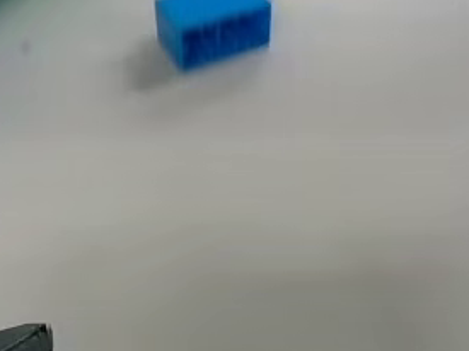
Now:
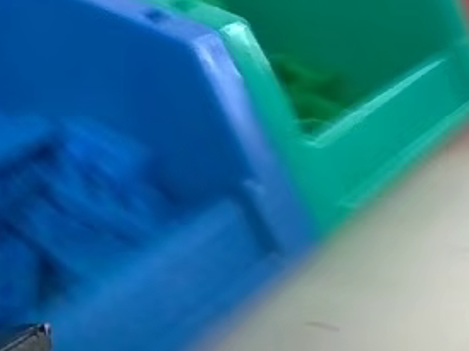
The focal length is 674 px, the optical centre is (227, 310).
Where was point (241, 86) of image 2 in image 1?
out of view
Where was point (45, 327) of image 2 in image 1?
on the gripper
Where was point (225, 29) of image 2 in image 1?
out of view
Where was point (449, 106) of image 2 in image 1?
out of view
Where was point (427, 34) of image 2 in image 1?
out of view
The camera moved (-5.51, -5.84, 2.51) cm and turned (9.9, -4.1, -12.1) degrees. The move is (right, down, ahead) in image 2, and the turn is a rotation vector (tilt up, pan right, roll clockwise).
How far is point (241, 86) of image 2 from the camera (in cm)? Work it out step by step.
Match in image 1: out of view, so can't triangulate
Depth by eye ≈ 18.3 cm
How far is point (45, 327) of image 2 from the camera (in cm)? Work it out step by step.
Match in image 1: it moves with the camera, so can't triangulate
Depth by eye ≈ 10.1 cm
